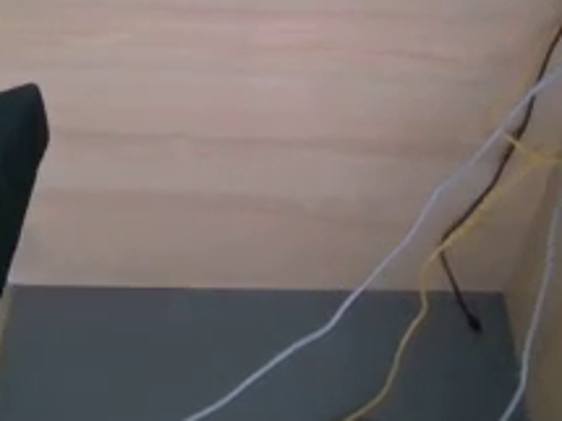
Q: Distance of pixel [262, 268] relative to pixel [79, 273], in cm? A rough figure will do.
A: ~28cm.
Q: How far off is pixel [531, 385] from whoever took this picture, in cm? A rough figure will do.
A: ~124cm.
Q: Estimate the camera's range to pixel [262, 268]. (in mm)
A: ~1332mm.
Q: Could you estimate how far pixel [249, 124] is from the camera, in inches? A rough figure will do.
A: ~43in.
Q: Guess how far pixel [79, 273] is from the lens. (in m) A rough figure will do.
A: ~1.34m.
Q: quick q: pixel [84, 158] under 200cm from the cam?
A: Yes.
